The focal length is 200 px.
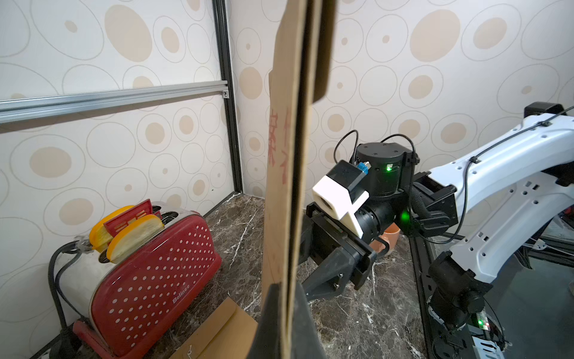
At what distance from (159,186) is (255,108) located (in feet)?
1.44

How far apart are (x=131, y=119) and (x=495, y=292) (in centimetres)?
101.5

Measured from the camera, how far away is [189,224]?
1.495 ft

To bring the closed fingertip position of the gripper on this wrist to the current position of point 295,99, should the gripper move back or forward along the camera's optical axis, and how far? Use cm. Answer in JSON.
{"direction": "back", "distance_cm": 3.3}

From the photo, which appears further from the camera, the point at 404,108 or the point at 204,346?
the point at 404,108

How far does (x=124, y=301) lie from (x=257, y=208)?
0.51m

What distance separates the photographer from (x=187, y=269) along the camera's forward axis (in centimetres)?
45.7

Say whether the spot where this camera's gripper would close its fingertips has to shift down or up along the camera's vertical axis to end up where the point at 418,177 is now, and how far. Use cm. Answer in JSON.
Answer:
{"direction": "up", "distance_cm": 5.4}

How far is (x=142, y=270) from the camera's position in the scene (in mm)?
364

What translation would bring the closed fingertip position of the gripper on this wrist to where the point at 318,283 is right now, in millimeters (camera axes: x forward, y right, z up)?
(112, 35, -50)

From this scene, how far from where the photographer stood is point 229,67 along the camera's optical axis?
0.77 meters

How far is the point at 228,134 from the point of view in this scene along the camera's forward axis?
87.7 cm

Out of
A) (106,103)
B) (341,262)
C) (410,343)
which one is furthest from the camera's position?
(106,103)

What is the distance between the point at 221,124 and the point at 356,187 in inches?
29.81

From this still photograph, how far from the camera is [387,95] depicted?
0.61 metres

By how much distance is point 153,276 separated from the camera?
0.38 meters

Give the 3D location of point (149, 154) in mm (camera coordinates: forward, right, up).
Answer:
(584, -392, 68)

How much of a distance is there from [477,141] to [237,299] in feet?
2.50

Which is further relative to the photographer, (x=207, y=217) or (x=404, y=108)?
(x=207, y=217)

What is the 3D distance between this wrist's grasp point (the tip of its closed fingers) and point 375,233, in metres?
0.21

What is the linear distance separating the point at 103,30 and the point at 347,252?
2.113 ft

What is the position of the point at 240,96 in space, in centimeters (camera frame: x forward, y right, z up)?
(81.5, -18.0, 31.7)

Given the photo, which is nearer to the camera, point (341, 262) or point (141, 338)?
point (341, 262)

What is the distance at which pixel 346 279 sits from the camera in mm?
223

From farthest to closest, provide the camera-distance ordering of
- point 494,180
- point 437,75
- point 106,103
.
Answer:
point 437,75 > point 106,103 > point 494,180

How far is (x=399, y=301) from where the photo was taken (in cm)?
48.7

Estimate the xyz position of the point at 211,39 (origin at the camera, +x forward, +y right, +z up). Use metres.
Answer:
(0.715, -0.259, 0.467)
